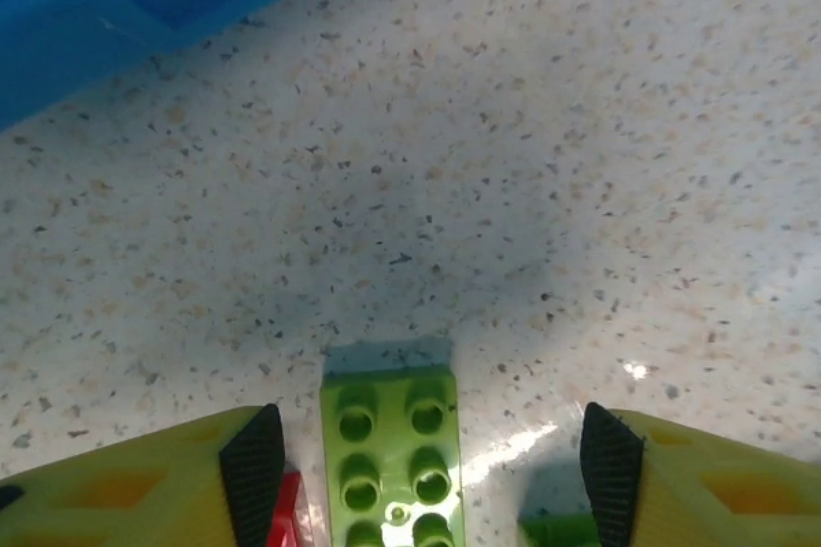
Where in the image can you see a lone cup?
Not in the image.
Do you see a lime green brick anywhere? Return a boolean.
True
Quick one: lateral offset from the jaws to the red brick near (292, 528) in centimetres? Just the number. Positive means right.
-3.1
